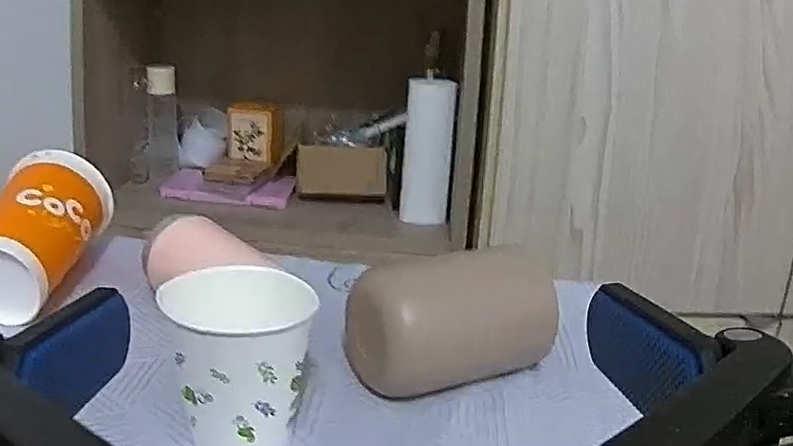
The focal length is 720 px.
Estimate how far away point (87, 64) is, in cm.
82.0
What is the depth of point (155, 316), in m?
0.44
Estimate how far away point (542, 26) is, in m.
0.68
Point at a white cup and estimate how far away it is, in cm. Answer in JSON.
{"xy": [241, 360], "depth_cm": 28.8}
